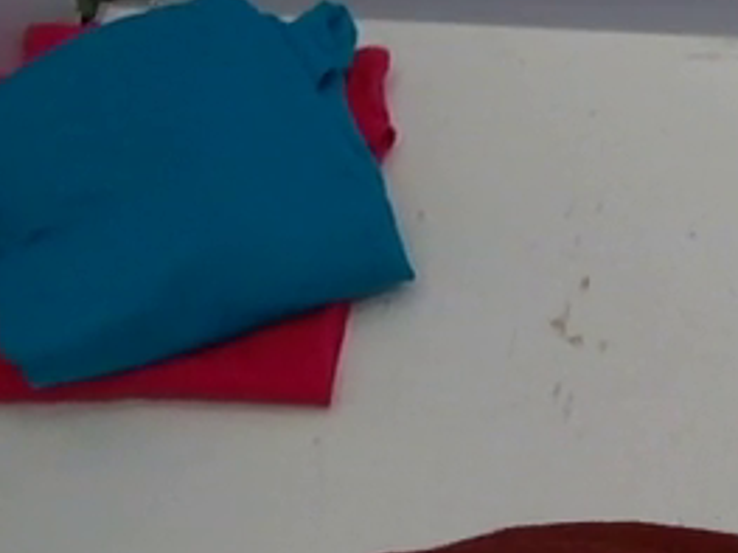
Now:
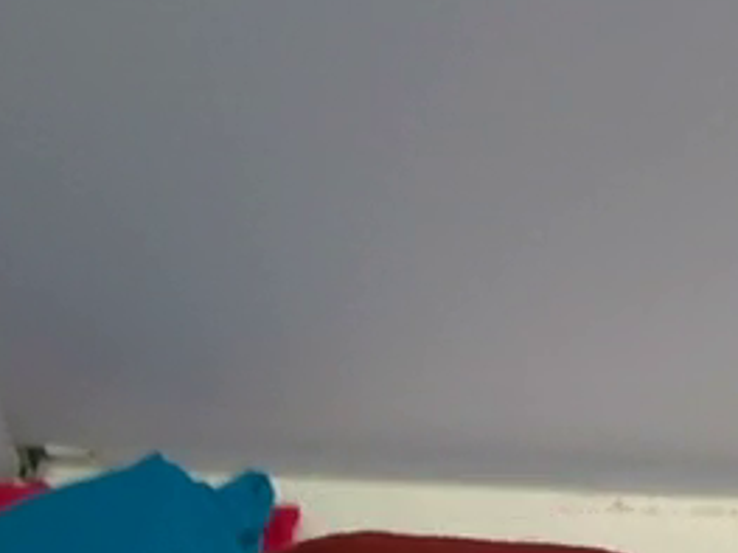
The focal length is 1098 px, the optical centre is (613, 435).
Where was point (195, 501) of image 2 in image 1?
[264, 40]
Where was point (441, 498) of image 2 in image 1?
[556, 44]
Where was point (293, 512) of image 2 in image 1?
[380, 56]
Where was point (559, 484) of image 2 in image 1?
[696, 30]
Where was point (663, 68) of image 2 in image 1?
out of view
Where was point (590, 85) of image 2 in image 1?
out of view
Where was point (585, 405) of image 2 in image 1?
out of view
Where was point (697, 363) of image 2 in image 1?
out of view
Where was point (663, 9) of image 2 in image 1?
out of view
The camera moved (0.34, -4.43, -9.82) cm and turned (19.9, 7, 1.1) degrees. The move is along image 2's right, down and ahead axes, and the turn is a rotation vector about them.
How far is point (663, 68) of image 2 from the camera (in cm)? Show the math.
In image 1: out of view, so can't triangulate
Depth: about 67.1 cm
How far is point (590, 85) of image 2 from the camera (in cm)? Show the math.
In image 1: out of view, so can't triangulate
Depth: about 67.6 cm
